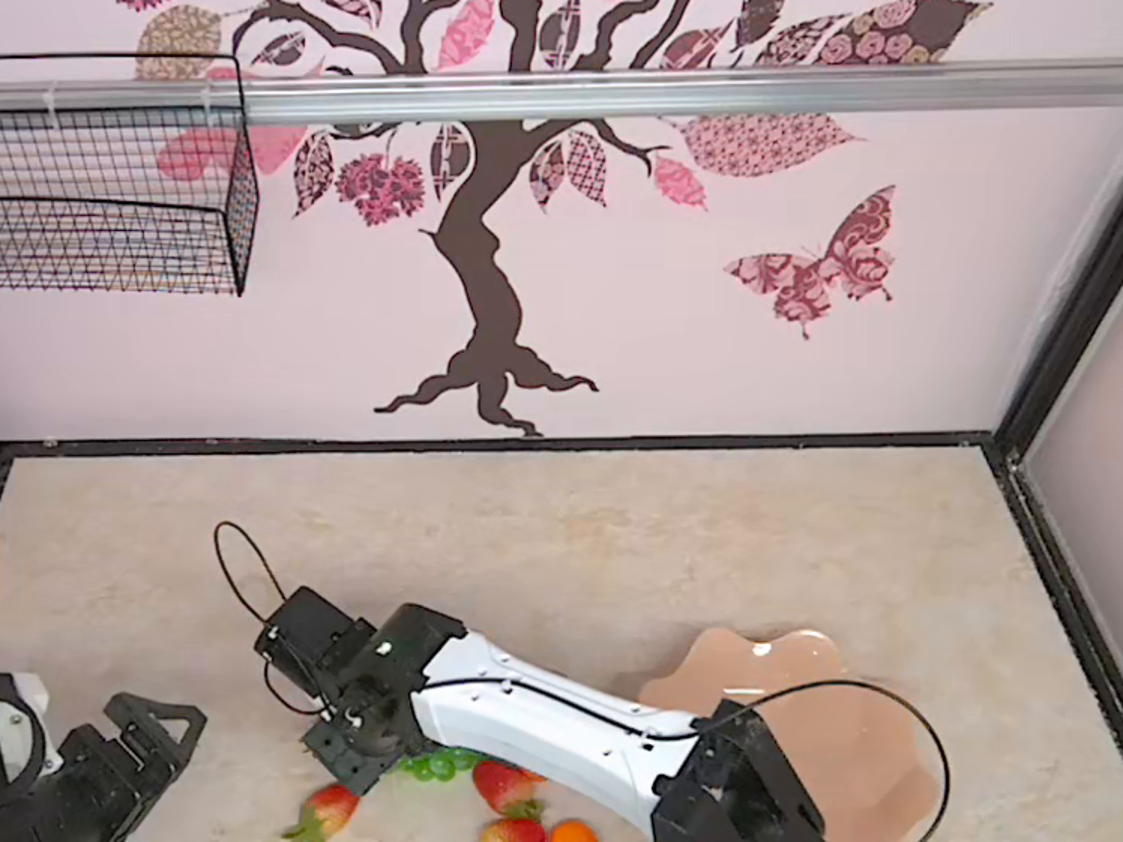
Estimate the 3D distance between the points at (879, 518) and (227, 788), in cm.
73.1
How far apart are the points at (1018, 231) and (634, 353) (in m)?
0.40
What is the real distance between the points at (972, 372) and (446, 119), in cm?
67.6
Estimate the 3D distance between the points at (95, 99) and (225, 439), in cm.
42.8
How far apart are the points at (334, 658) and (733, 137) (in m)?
0.62
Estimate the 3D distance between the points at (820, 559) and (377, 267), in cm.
54.7
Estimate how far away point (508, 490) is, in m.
1.21
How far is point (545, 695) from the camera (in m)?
0.66
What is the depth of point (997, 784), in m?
0.97
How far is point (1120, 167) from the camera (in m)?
1.04
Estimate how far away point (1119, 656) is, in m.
1.11
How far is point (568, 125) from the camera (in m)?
0.99
